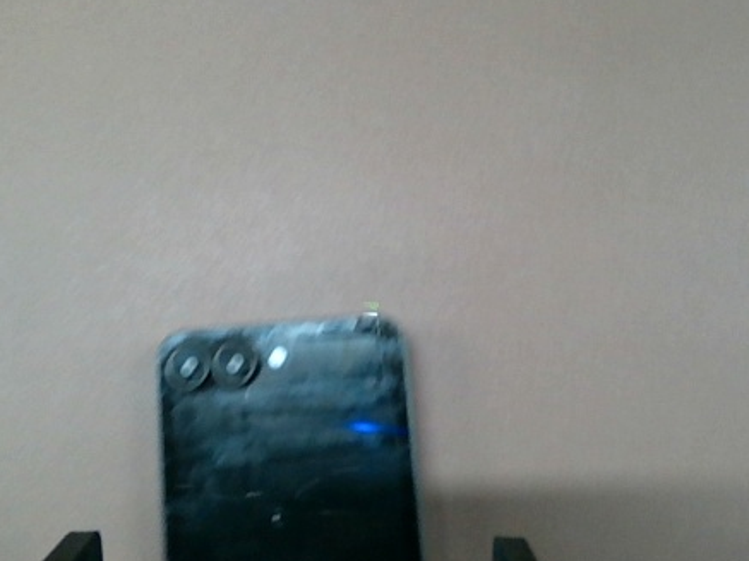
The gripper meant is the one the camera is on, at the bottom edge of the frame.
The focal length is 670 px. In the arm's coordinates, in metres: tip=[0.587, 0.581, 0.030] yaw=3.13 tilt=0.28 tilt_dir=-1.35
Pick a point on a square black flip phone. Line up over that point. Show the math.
Square black flip phone: pixel (292, 506)
Where the gripper would land: (313, 536)
Gap right in the image: about -0.006 m
Gap up in the image: about 0.008 m
Image right, in the arm's axes = (cos(yaw), sin(yaw)) = (cos(3.13), sin(3.13)) = (-1.000, 0.012)
Image up, in the arm's axes = (-sin(yaw), cos(yaw)) = (-0.012, -1.000)
Move = gap right * image right + gap up * image up = -0.006 * (-1.000, 0.012) + 0.008 * (-0.012, -1.000) = (0.006, -0.008) m
Goal = tip + move = (0.587, 0.581) + (0.006, -0.008) = (0.593, 0.573) m
Length of the move = sqrt(0.006^2 + (-0.008)^2) = 0.010 m
Lined up before the move (within 0.02 m)? 0.010 < 0.02, so yes
